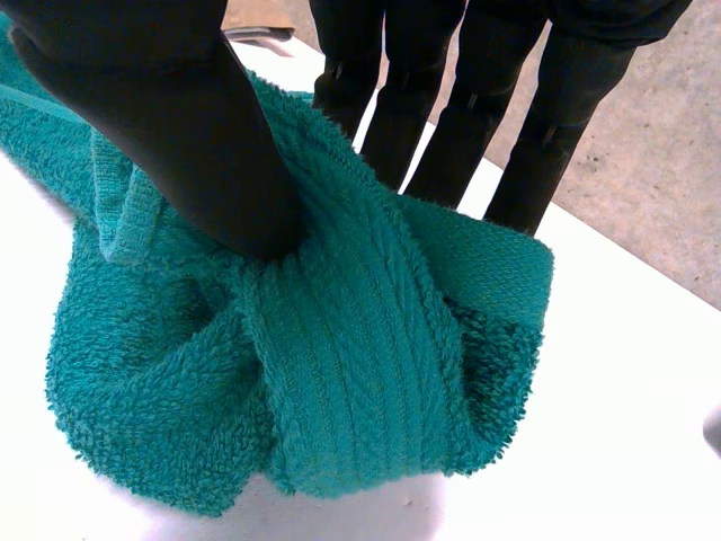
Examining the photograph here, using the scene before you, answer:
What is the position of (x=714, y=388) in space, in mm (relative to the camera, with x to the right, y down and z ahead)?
(283, 96, 347)

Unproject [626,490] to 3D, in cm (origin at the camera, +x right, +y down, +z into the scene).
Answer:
(13.8, 11.5, 22.5)

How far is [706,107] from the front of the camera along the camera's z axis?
513mm

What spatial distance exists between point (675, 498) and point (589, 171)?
1.547ft

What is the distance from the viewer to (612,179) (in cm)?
58.9

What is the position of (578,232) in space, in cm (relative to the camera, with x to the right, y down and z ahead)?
(28.8, -4.4, 57.4)

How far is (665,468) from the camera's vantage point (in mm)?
248

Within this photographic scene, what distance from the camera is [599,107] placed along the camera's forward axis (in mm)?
578

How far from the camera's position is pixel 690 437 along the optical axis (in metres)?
0.28

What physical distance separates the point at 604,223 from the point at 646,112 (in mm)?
148

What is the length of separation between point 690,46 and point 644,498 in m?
0.53

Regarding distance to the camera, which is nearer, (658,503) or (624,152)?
(658,503)

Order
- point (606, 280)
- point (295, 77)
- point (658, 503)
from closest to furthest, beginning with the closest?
point (658, 503) → point (606, 280) → point (295, 77)

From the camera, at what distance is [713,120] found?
51.3 centimetres

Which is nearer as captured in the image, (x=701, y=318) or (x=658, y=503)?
(x=658, y=503)

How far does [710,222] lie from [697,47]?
0.20 meters

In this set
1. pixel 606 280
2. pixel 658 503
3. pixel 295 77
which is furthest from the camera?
pixel 295 77

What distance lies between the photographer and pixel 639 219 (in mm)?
581

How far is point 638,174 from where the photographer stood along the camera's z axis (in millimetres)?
570

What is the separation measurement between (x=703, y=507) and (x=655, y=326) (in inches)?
8.21

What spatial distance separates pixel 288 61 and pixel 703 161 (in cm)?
56.3

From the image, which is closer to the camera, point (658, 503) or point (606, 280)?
point (658, 503)

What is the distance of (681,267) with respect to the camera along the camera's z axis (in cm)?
56.6
